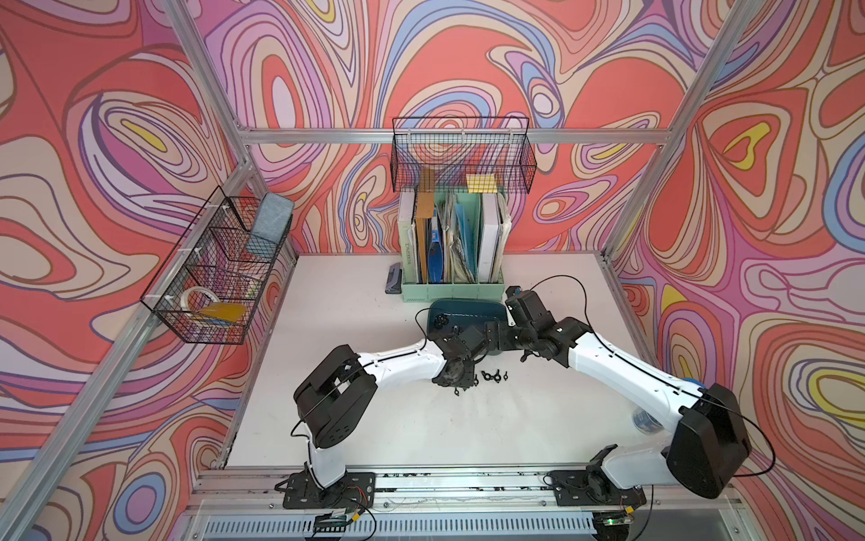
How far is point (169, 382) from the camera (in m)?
0.698
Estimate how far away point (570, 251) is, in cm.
127.2
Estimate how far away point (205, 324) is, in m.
0.647
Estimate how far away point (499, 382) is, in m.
0.916
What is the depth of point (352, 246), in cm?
124.0
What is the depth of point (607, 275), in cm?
119.3
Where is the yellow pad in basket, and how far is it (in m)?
(225, 311), 0.682 m
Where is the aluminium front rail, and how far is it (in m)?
(508, 505), 0.741 m
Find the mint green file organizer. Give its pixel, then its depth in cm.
(456, 255), 96.5 cm
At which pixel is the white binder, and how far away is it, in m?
(489, 221), 0.938 m
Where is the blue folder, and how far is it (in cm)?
(435, 259), 102.3 cm
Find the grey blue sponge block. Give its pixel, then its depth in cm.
(273, 217), 82.2 cm
